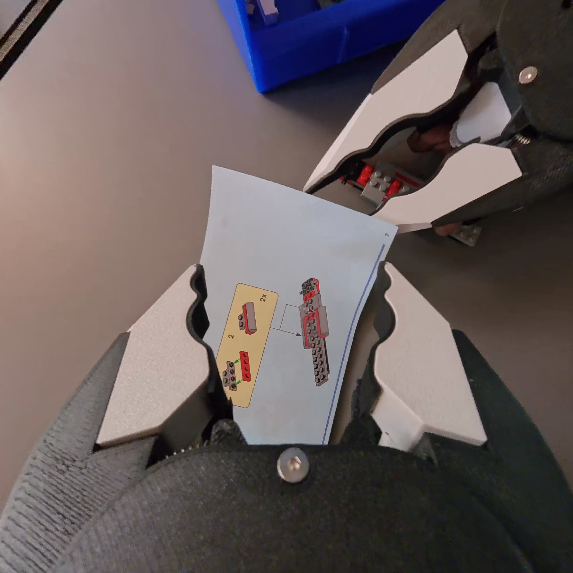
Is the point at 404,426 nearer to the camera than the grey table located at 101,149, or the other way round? the point at 404,426
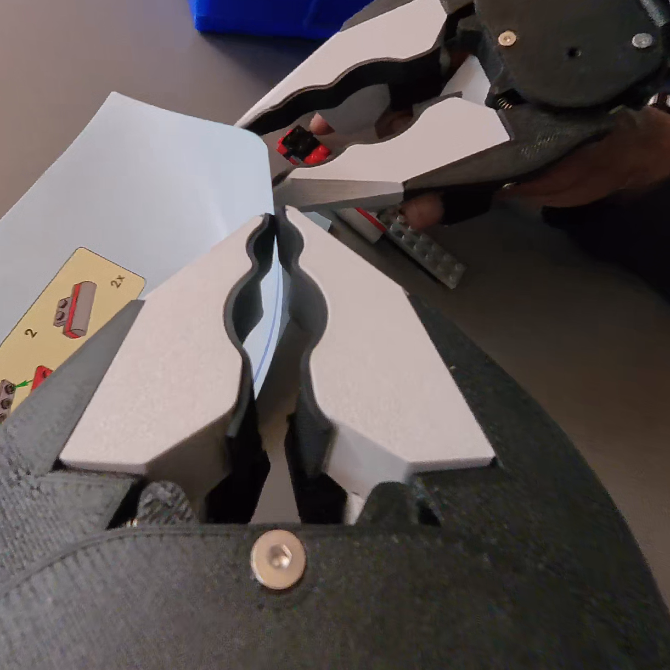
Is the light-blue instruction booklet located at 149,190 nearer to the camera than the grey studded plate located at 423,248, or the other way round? the light-blue instruction booklet
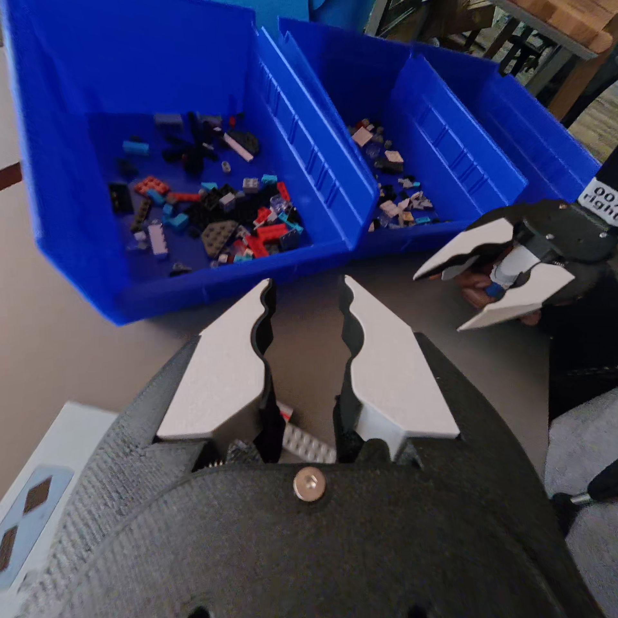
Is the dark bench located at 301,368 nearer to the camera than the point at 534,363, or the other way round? the dark bench located at 301,368
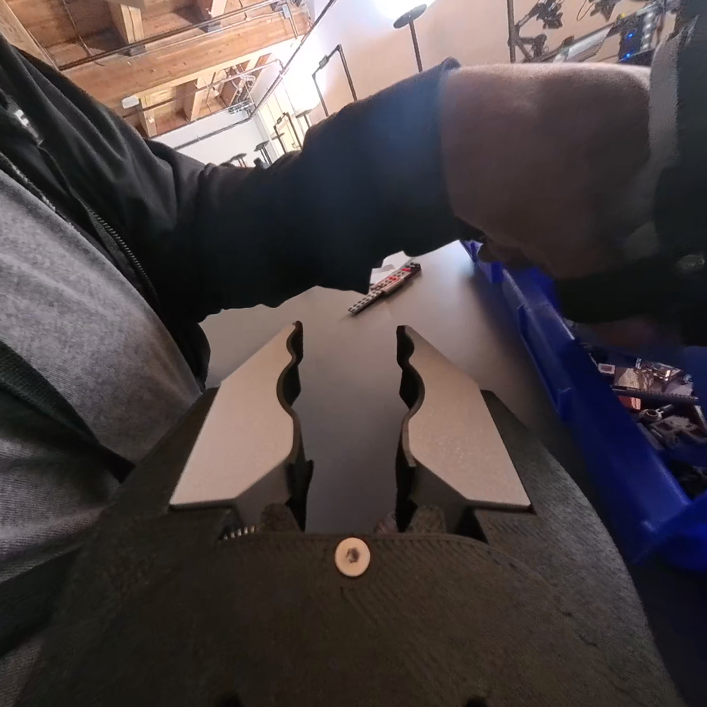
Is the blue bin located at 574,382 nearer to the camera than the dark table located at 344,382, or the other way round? the blue bin
